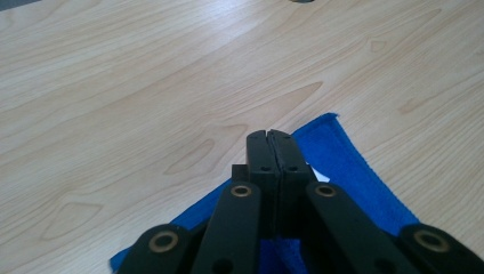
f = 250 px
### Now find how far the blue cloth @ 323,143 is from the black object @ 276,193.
approx. 8.1 cm

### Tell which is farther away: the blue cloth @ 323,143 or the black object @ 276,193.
the blue cloth

